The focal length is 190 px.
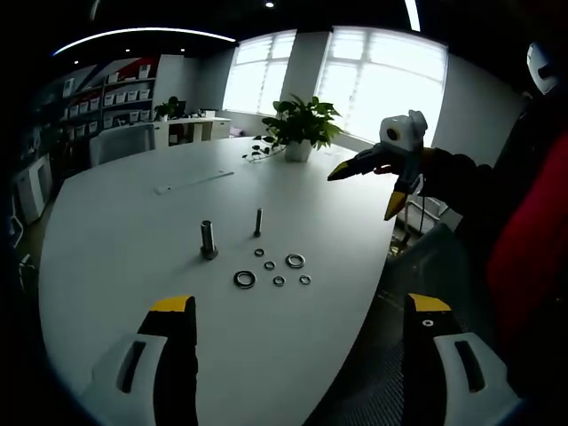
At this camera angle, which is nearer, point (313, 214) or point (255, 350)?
point (255, 350)

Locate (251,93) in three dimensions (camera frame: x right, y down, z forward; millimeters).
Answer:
(-884, -2541, 3222)

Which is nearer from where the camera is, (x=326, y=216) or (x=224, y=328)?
(x=224, y=328)

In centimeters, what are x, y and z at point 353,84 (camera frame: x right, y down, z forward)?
(85.8, -190.4, 213.5)

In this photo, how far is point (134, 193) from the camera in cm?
42.3

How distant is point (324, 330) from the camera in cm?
23.3

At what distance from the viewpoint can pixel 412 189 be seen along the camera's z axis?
0.258 meters

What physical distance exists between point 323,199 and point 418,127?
40.8cm

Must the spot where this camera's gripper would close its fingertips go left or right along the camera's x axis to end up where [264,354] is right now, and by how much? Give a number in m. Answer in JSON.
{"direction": "left", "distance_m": 0.040}

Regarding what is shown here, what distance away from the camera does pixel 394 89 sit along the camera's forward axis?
184.5 cm

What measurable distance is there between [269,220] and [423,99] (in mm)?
2624

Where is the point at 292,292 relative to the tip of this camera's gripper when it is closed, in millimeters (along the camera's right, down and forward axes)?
(-7, 64, 170)

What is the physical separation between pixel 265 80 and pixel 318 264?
3.825 metres

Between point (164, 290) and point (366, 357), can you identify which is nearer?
point (366, 357)

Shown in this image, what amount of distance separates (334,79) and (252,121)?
185.8cm

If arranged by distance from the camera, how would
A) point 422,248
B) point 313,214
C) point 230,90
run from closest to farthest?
point 422,248 → point 313,214 → point 230,90

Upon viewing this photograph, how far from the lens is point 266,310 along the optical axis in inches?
9.74

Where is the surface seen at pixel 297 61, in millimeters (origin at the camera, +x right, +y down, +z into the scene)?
(57, -2568, 2342)

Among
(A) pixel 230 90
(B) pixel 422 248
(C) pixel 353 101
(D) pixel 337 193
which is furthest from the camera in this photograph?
(A) pixel 230 90

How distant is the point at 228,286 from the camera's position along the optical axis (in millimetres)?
268

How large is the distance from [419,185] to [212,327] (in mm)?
396

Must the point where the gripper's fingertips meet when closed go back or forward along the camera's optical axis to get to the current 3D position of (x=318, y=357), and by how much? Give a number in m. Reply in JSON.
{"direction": "forward", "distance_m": 0.080}

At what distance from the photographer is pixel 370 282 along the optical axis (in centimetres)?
33.0

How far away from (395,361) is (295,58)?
3575mm

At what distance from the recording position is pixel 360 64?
1.934 metres

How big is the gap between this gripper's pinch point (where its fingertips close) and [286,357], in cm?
14.2

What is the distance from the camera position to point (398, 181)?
0.858 feet
